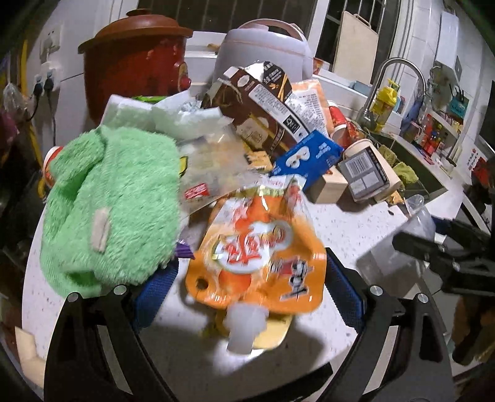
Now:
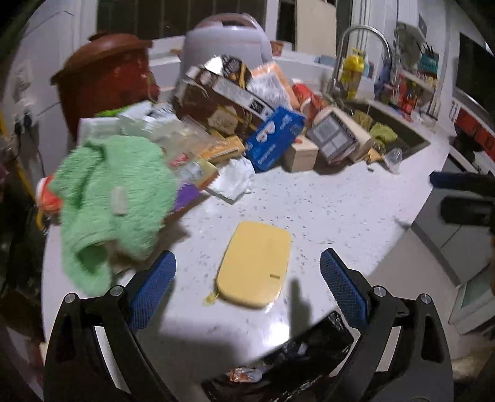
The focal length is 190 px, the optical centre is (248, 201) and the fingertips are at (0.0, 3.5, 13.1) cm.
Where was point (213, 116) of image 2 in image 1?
[242, 124]
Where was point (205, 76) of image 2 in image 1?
[243, 79]
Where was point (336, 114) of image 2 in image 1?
[372, 151]
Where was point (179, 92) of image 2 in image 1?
[212, 91]
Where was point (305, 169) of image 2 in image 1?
[329, 203]
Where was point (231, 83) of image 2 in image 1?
[269, 92]
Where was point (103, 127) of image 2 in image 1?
[131, 113]
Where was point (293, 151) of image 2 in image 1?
[322, 182]
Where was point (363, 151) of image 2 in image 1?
[387, 193]
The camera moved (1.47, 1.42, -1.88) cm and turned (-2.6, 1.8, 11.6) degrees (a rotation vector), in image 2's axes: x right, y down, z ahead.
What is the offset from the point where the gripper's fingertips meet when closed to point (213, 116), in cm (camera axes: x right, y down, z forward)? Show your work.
In image 1: (242, 124)
Lens distortion: small
Without the rotation = (242, 124) rotated by (2.6, -1.8, -11.6) degrees = (219, 117)
Disparity in x = 219 - 213 = 6 px, too small to triangulate
Depth by eye ≈ 23.5 cm
Right of the camera ≈ -4.8 cm
Down from the camera ≈ -11.4 cm
Offset = (right, down, depth) - fingertips = (-4.8, -11.4, 23.5) - (0.0, 3.5, 13.1) = (-4.8, -14.9, 10.4) cm
If I closed now, would that point be between the fingertips? no
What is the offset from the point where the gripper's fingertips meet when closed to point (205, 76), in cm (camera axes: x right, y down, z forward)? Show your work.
In image 1: (243, 79)
Lens distortion: too large to triangulate
Depth by eye ≈ 19.9 cm
Right of the camera ≈ -5.5 cm
Down from the camera ≈ -15.8 cm
Offset = (right, down, depth) - fingertips = (-5.5, -15.8, 19.9) - (0.0, 3.5, 13.1) = (-5.5, -19.3, 6.8) cm
If I closed now, would that point be between the fingertips? no
